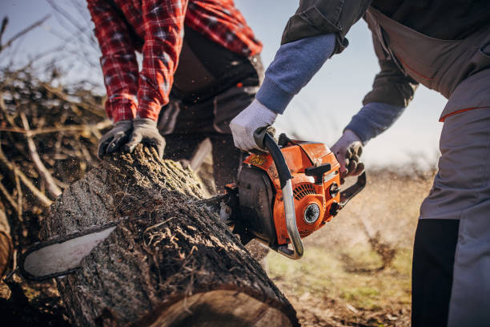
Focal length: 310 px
the white glove seen at (251, 124) width (real) (centimetres) = 11.4
length (the chainsaw seen at (245, 207)) (centimetres) = 87.8
real length of the black chainsaw part seen at (257, 203) (centimetres) = 19.3
the black chainsaw part seen at (257, 203) observed depth (centimetres) = 76.5
